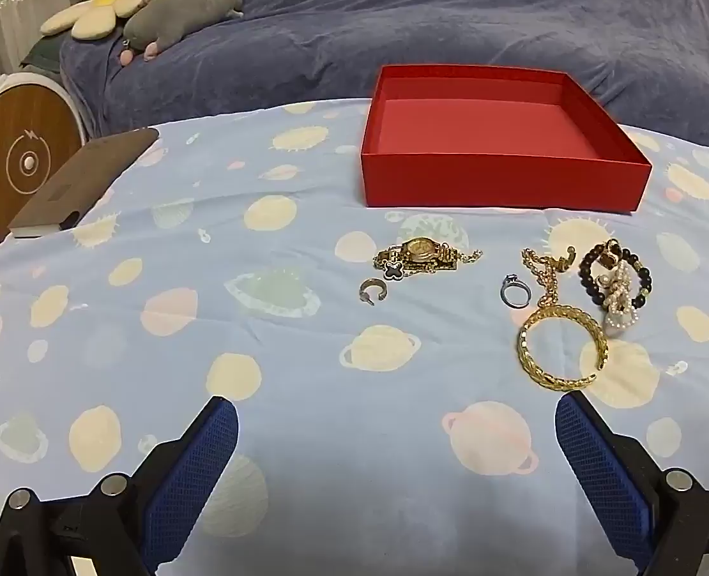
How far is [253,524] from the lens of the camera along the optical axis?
0.165 metres

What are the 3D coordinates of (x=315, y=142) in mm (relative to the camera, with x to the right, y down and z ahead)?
(-45, -156, 406)

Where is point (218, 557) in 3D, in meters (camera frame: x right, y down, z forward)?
(-0.071, 0.131, 0.154)

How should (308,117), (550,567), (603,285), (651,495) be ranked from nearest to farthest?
(651,495) → (550,567) → (603,285) → (308,117)

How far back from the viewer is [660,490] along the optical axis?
0.181ft

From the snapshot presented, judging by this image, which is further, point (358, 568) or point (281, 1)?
point (281, 1)

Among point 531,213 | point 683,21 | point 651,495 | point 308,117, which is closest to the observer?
point 651,495

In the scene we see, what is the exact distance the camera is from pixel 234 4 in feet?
3.491

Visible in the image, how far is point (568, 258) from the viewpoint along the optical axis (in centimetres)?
25.8

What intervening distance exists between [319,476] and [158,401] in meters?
0.112

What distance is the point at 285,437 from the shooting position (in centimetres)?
19.6

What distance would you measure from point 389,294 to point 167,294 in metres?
0.166

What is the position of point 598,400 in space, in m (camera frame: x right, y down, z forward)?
(0.135, 0.064, 0.184)

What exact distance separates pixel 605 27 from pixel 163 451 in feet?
4.263

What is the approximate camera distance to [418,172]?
0.944 ft

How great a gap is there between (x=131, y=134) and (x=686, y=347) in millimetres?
671

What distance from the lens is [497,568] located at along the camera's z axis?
0.451 feet

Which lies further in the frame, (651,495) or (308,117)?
(308,117)

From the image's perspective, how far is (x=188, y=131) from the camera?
47.6 cm

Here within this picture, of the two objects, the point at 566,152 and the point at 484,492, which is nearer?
the point at 484,492

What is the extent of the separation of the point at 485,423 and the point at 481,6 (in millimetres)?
1170

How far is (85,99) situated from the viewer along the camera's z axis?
0.918 metres

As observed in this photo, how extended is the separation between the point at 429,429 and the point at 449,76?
0.425m
